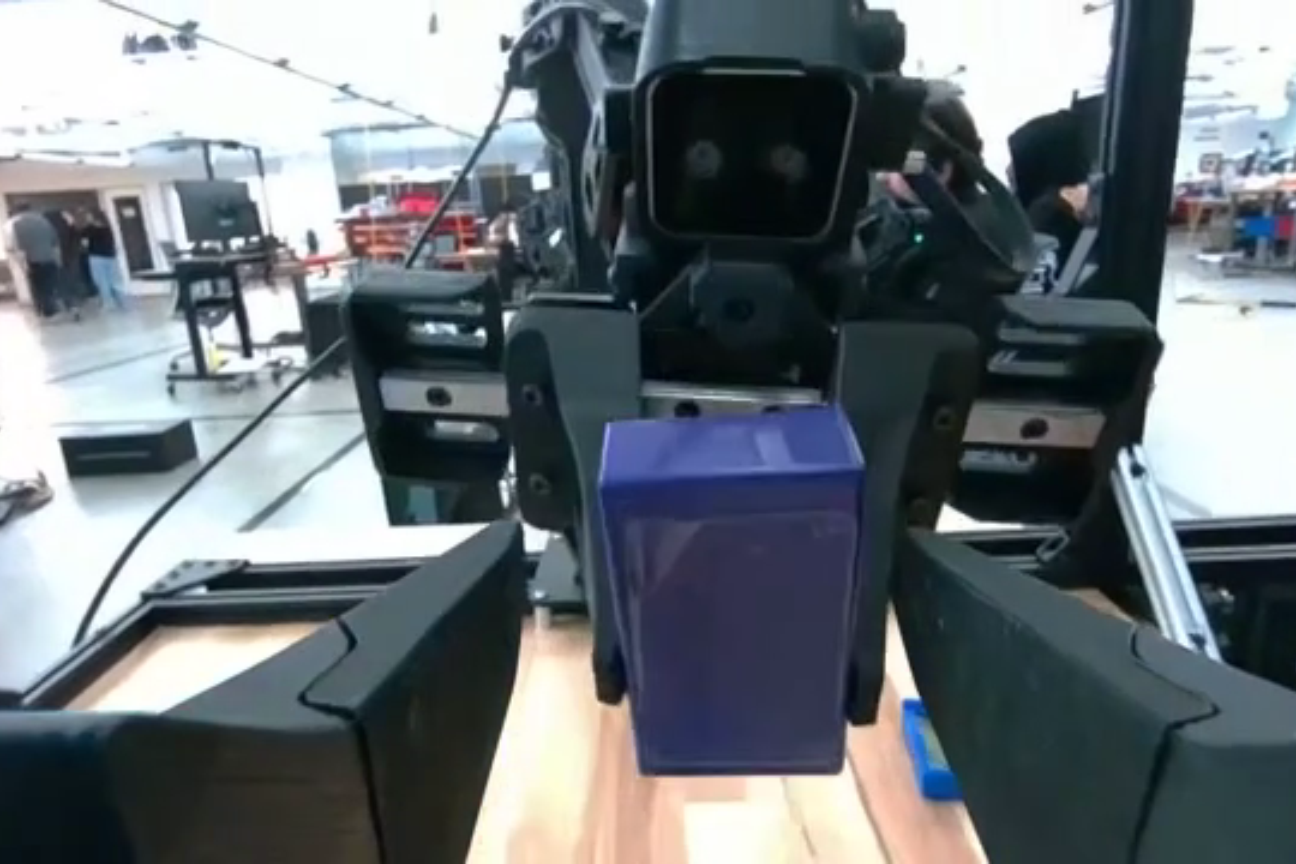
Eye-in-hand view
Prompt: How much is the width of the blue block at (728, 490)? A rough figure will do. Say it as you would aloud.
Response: Three centimetres

